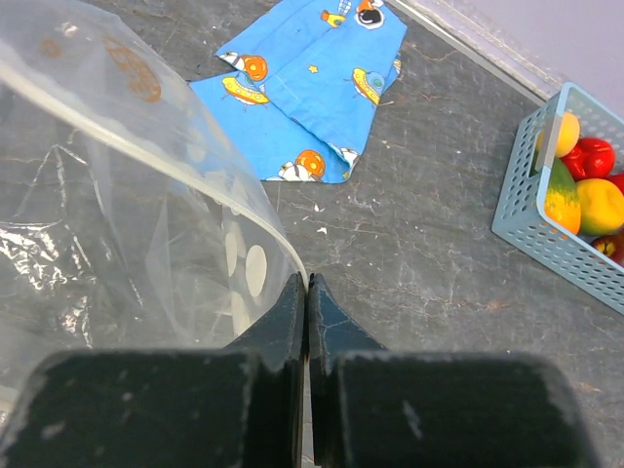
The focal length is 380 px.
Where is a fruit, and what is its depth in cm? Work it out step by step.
Position in the image: (601, 197)
Opposite edges: (599, 179), (603, 234)
Size in the image = √((603 − 599)² + (234 − 179)²) = 55 px
Actual size ≈ 7.2 cm
Distance = focal length × actual size ÷ size in the image = 380 × 7.2 ÷ 55 = 49.7 cm
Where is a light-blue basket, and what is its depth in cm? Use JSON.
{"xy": [523, 223], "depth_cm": 43.5}
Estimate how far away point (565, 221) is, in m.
0.453
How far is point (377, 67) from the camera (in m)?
0.462
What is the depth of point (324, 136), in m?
0.418
